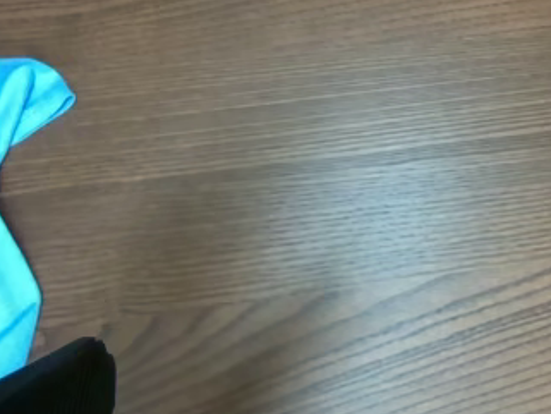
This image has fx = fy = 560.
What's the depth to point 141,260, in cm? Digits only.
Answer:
39.1
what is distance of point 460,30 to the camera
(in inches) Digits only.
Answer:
15.7
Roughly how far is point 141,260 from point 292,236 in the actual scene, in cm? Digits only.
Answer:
9.9
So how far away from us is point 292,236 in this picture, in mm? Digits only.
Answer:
389
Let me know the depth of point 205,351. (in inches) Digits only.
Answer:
15.1
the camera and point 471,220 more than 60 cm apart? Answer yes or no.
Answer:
no
